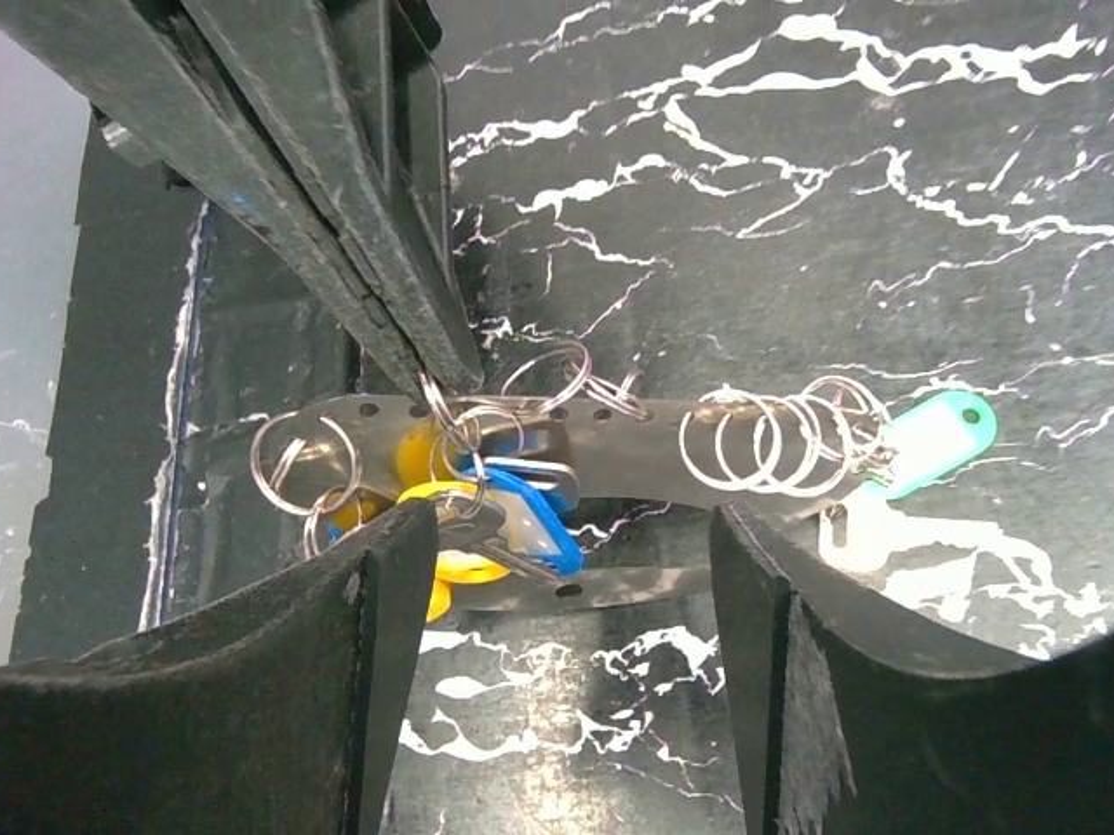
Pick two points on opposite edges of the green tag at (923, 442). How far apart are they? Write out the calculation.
Real size ≈ 2.2 cm
Edges: (906, 413), (943, 476)
Size in pixels = sqrt((943 - 906)^2 + (476 - 413)^2) = 73 px
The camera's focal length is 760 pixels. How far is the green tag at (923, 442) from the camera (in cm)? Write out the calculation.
Distance = focal length * real size / size in pixels = 760 * 2.2 / 73 = 22.9 cm
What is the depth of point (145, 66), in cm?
11.0
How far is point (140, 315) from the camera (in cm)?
30.1
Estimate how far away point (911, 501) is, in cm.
23.2
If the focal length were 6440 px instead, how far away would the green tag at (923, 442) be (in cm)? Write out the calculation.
Distance = focal length * real size / size in pixels = 6440 * 2.2 / 73 = 194.1 cm
